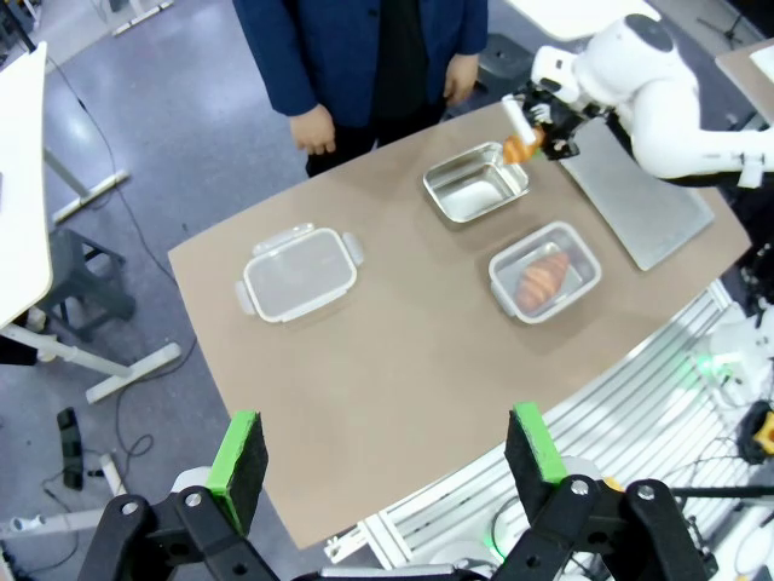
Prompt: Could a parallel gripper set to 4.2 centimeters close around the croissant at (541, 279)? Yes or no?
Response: no

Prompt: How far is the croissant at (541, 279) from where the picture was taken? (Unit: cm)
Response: Somewhere near 72.6 centimeters.

